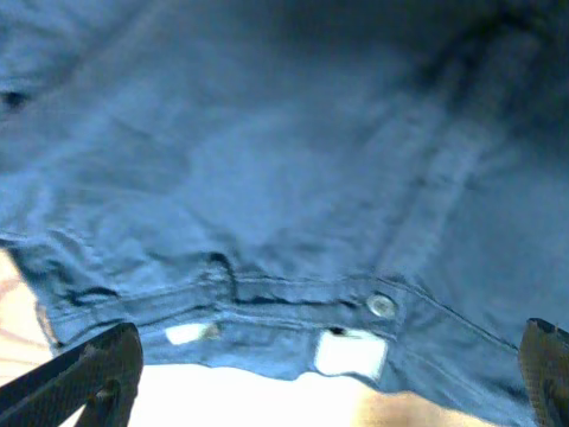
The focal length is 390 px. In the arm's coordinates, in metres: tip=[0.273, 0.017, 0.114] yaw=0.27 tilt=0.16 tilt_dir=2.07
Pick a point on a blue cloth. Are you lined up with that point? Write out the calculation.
Blue cloth: at (248, 164)
Going straight down, the gripper lands at: (336, 214)
Gap right in the image: about -0.047 m
Gap up in the image: about 0.028 m
Image right, in the arm's axes = (cos(yaw), sin(yaw)) = (cos(0.27), sin(0.27)) = (0.964, 0.267)
Image up, in the arm's axes = (-sin(yaw), cos(yaw)) = (-0.267, 0.964)
Move = gap right * image right + gap up * image up = -0.047 * (0.964, 0.267) + 0.028 * (-0.267, 0.964) = (-0.053, 0.014) m
Target = tip + move = (0.273, 0.017) + (-0.053, 0.014) = (0.220, 0.031) m
Distance to move = sqrt((-0.053)^2 + 0.014^2) = 0.055 m
Lined up (within 0.02 m)? 0.055 >= 0.02, so no
